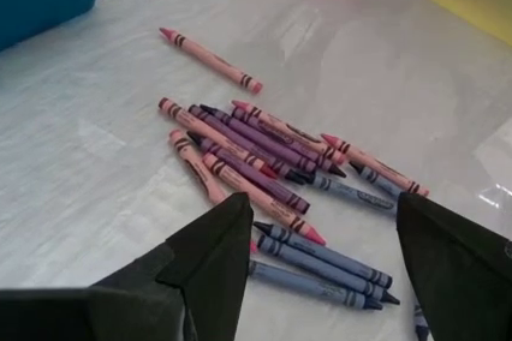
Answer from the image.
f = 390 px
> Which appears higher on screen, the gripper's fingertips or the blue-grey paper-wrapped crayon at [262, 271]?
The gripper's fingertips.
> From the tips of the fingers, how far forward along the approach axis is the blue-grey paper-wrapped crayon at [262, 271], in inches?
3.0
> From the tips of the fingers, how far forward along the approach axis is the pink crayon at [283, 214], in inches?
4.1
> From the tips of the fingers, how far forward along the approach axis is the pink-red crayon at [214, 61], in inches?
8.0
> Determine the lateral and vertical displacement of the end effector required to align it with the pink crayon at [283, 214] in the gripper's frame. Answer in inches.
0.5 left and 2.4 down
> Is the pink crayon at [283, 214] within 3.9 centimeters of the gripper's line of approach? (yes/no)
No.
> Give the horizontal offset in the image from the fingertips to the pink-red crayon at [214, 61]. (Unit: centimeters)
6.7 left
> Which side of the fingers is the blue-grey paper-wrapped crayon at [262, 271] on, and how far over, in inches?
0.9 left
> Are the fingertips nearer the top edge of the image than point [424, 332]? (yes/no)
Yes.
